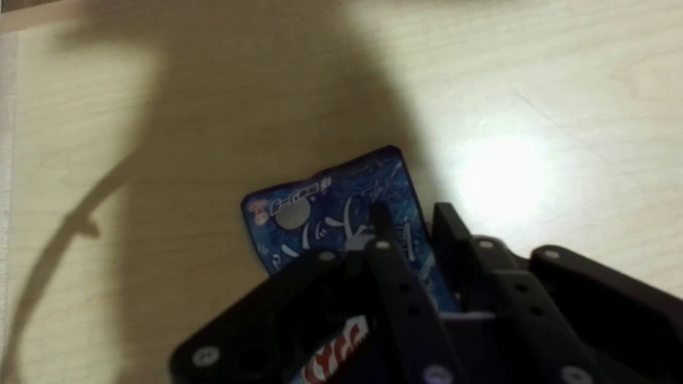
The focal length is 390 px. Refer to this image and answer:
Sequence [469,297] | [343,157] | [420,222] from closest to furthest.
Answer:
1. [469,297]
2. [420,222]
3. [343,157]

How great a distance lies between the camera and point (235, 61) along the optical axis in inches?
8.75

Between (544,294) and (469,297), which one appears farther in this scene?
(469,297)

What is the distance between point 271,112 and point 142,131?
73 millimetres

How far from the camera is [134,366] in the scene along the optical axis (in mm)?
188

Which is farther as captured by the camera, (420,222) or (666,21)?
(666,21)

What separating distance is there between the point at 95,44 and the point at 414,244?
0.22m

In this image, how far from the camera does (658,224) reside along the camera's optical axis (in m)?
0.18

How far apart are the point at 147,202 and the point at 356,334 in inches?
5.04

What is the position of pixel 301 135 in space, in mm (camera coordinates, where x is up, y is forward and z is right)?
(30, 207, -23)

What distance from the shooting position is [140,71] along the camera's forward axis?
0.23 meters

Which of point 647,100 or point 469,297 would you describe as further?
point 647,100

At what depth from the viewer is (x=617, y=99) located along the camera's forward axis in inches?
7.71

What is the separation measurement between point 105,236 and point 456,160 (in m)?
0.18

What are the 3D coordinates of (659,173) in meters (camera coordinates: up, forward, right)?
(0.009, 0.185, 0.149)

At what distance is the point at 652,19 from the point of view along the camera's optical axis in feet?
0.67

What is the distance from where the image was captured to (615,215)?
183mm

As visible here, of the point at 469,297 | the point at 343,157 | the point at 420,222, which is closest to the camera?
the point at 469,297

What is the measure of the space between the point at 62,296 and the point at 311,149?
147mm

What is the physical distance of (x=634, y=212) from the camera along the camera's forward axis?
7.19 inches

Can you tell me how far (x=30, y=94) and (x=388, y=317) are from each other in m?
0.26

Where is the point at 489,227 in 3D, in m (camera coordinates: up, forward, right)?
(-0.017, 0.187, 0.069)

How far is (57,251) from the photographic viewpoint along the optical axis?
20.5 centimetres
